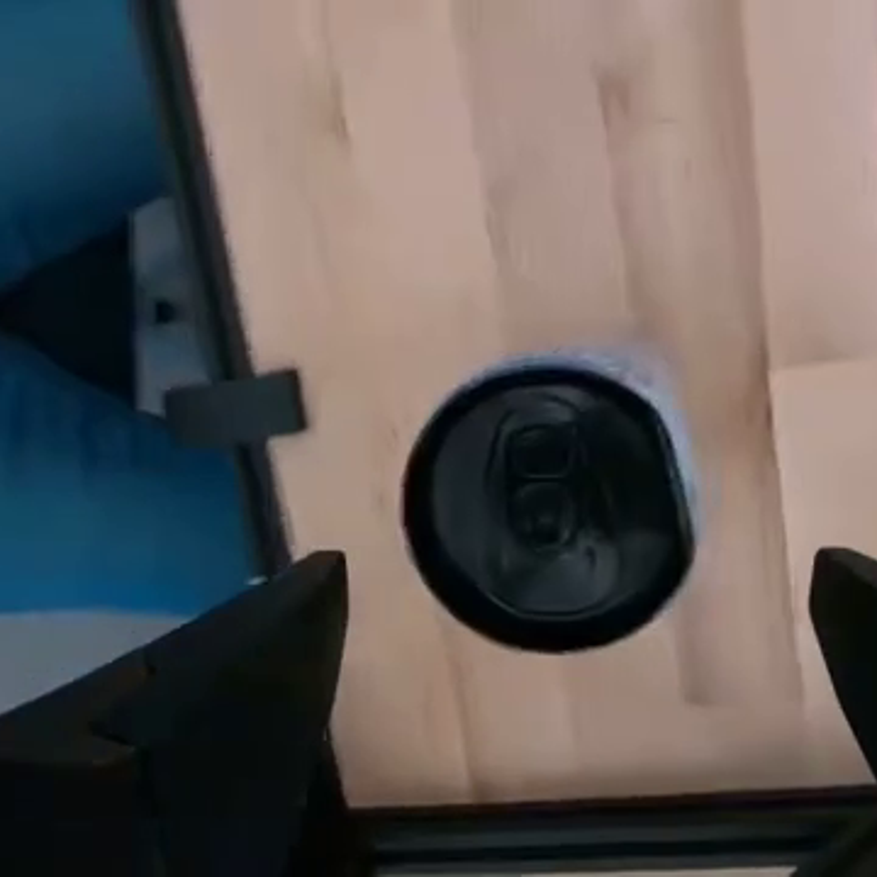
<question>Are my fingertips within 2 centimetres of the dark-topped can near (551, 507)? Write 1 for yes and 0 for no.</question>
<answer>0</answer>
